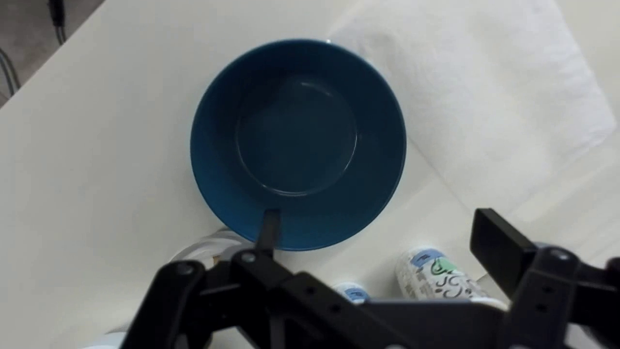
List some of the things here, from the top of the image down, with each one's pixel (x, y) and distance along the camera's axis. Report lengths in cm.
1. white cloth: [499, 97]; 36.3 cm
2. blue bowl: [308, 130]; 34.4 cm
3. white printed can: [422, 273]; 36.5 cm

